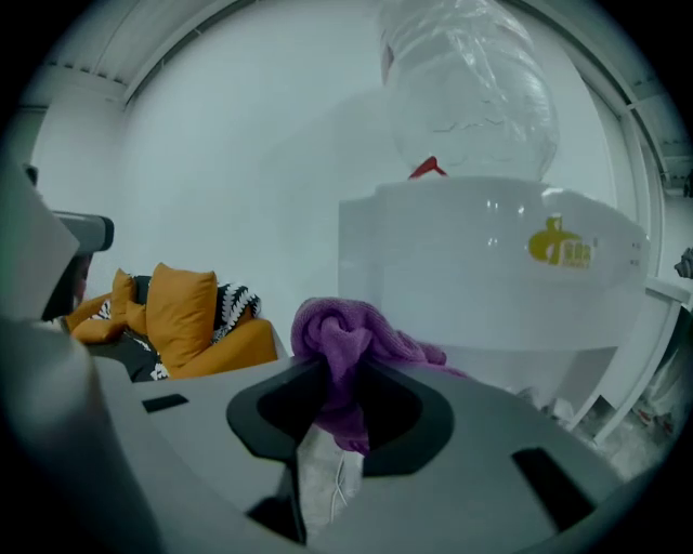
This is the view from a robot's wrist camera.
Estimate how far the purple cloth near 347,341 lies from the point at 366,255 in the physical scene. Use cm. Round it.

About 33 cm

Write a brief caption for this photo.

Gripper holding a purple cloth by a water dispenser

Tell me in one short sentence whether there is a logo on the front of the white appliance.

Yes, there is a yellowish logo on its front.

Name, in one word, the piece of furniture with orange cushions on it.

Sofa

